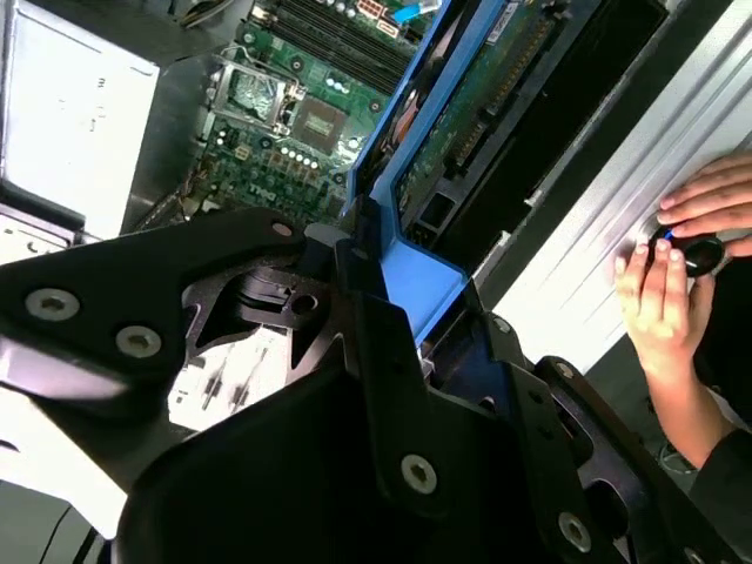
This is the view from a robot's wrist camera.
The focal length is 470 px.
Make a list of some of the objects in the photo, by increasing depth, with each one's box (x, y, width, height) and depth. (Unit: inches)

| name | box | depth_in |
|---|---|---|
| silver metal box | [0, 0, 217, 239] | 10.8 |
| black ram slot | [269, 0, 140, 95] | 14.7 |
| green computer motherboard | [188, 0, 240, 224] | 15.8 |

